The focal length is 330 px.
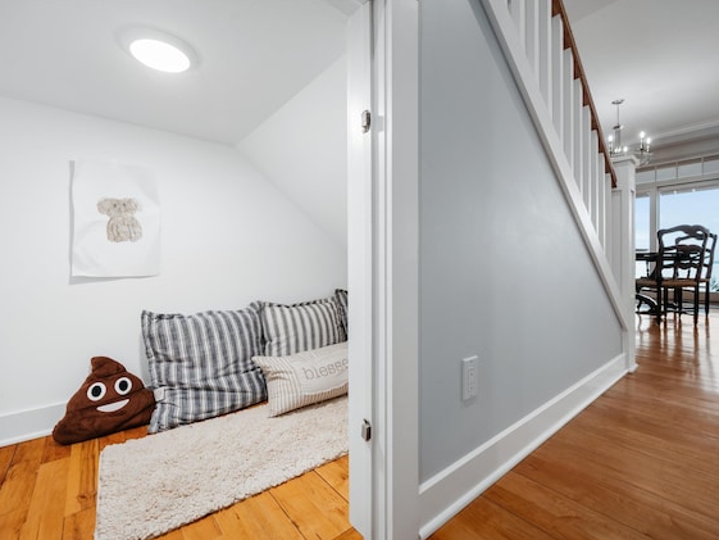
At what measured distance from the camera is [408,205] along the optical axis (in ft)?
2.63

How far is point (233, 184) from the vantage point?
2131mm

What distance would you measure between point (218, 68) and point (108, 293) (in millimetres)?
1249

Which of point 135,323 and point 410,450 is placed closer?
point 410,450

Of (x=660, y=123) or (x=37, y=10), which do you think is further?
(x=660, y=123)

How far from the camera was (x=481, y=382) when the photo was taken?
3.37 ft

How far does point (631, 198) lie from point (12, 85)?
319 centimetres

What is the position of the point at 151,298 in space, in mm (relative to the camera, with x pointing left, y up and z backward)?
(1171, -158, -1821)

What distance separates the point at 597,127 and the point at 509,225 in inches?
44.4

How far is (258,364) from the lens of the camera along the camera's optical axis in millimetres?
1780

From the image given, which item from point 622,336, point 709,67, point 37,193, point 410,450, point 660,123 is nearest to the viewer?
point 410,450

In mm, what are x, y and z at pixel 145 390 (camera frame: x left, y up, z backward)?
(1088, -611, -1640)

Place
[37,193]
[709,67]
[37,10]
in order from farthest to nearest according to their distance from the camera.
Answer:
[709,67] → [37,193] → [37,10]

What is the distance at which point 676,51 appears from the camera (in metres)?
3.01

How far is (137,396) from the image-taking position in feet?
5.20

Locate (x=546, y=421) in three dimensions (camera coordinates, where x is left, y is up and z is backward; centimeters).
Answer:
(-73, -59, -130)

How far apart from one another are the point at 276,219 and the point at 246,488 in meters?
1.65

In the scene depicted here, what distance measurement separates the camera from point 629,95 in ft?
12.4

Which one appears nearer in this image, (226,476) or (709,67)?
(226,476)

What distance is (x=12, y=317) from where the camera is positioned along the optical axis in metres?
1.45

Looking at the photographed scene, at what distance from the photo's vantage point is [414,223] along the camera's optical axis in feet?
2.69

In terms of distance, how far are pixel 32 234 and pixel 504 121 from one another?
2081mm

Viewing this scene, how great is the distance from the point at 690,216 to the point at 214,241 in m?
6.58
